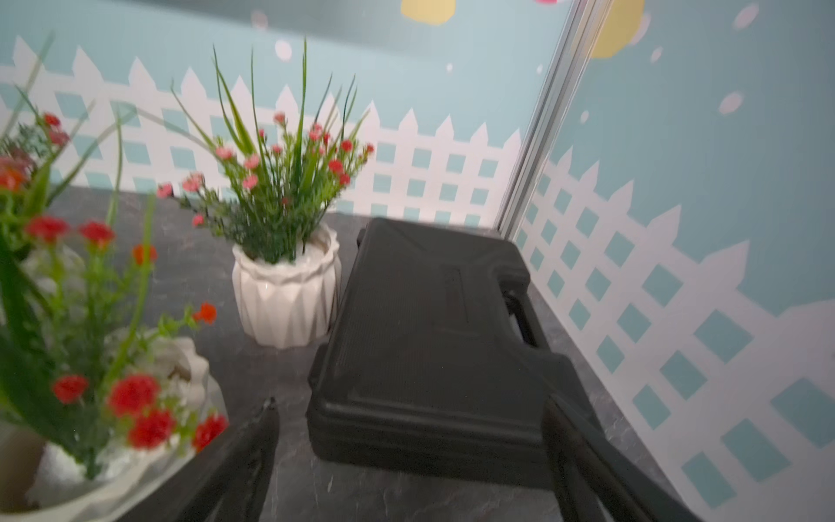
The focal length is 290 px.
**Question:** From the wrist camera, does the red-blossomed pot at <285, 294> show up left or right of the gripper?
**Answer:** left

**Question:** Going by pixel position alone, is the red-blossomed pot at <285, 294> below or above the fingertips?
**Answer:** above

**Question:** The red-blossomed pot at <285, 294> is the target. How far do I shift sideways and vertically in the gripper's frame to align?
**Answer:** 0.10 metres left, 0.04 metres down

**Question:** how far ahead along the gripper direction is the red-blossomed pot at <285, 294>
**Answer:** around 0.13 metres

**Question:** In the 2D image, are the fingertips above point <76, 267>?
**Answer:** no

